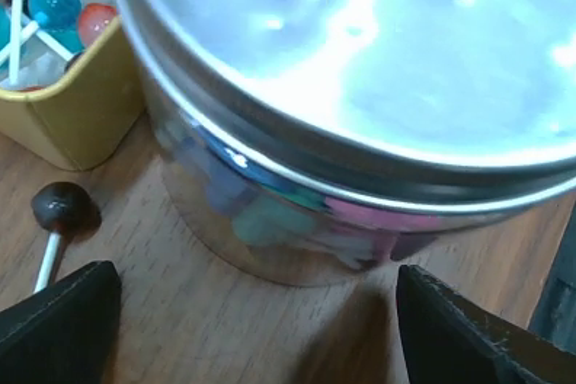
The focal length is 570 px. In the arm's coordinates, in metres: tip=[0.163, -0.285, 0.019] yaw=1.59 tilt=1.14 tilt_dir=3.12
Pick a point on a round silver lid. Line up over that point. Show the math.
Round silver lid: at (442, 0)
Going straight down, the gripper lands at: (257, 281)
Gap right in the picture ≈ 0.017 m
Gap up in the picture ≈ 0.021 m
Picture right, in the arm's axes = (cos(yaw), sin(yaw)) = (cos(1.59), sin(1.59)) = (-0.019, 1.000)
Picture up, in the arm's axes = (-sin(yaw), cos(yaw)) = (-1.000, -0.019)
Move = gap right × picture right + gap up × picture up = 0.017 × (-0.019, 1.000) + 0.021 × (-1.000, -0.019) = (-0.021, 0.017) m
Target = tip + move = (0.163, -0.285) + (-0.021, 0.017) = (0.142, -0.268) m
Length of the move = √((-0.021)² + 0.017²) = 0.027 m
Lined up to begin with (within 0.02 m)? 0.027 ≥ 0.02, so no
